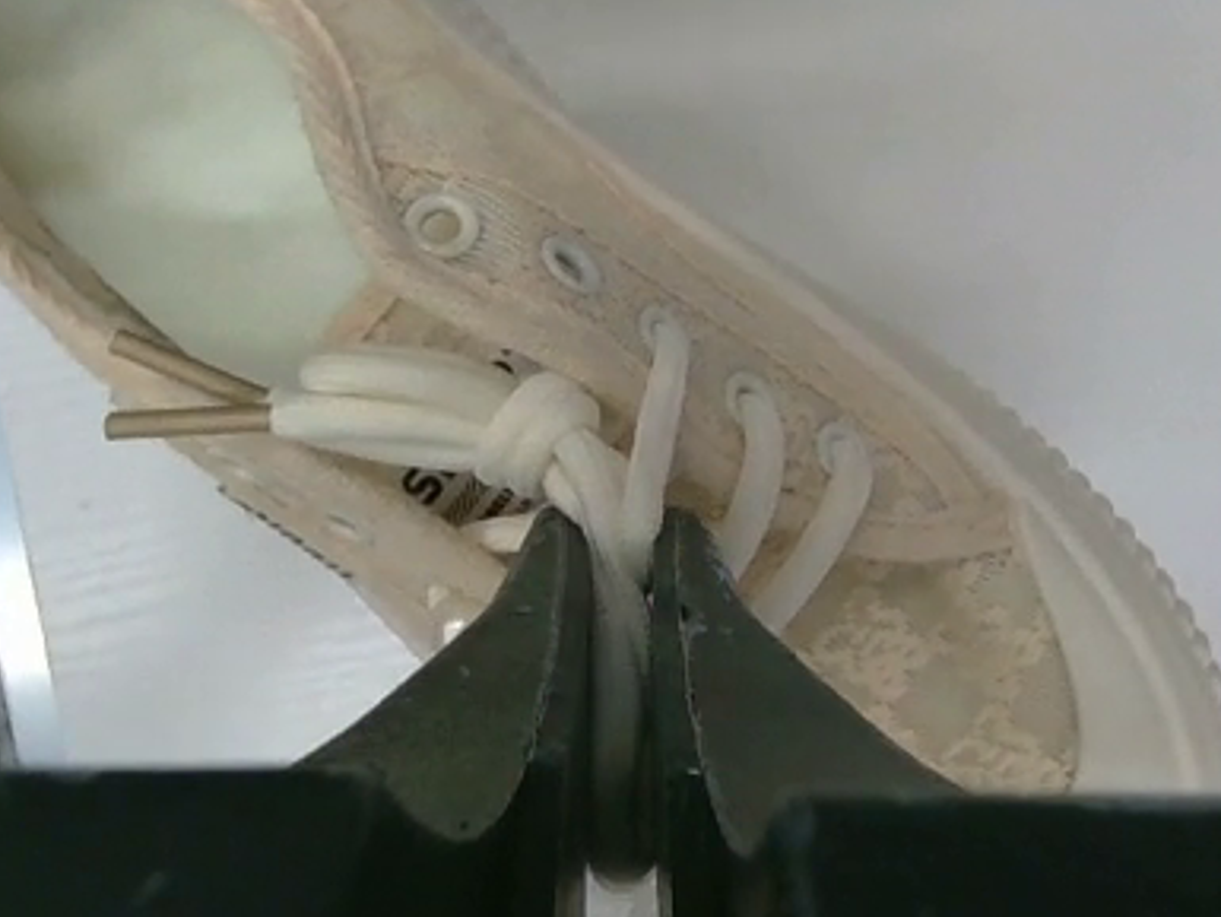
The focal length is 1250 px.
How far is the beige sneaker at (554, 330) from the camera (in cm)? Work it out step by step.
Real size: about 6.5 cm
Edge pixels: (353, 580), (664, 195)
Size in the image = sqrt((664 - 353)^2 + (580 - 195)^2) = 495 px
Depth = focal length * real size / size in the image = 1250 * 6.5 / 495 = 16.4 cm
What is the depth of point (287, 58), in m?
0.15
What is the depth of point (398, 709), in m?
0.09
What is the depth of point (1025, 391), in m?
0.36
